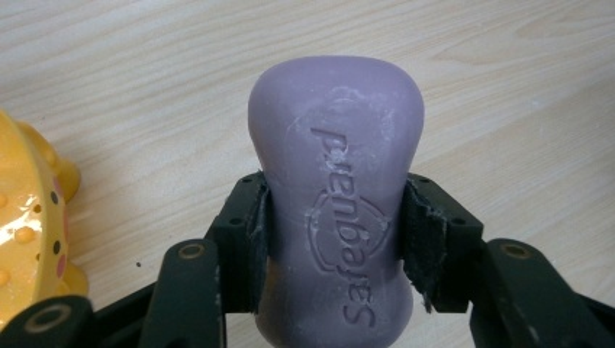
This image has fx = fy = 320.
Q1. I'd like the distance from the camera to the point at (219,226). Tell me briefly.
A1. Around 71 millimetres.

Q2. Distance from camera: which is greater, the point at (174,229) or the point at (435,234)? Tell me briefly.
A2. The point at (174,229), by depth.

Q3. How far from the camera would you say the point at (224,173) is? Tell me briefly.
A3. Roughly 196 millimetres.

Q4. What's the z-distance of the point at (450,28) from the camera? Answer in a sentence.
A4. It's 256 millimetres away.

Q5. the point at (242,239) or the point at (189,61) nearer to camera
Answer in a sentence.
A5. The point at (242,239) sits closer.

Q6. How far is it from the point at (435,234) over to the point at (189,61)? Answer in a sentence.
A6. The distance is about 192 millimetres.

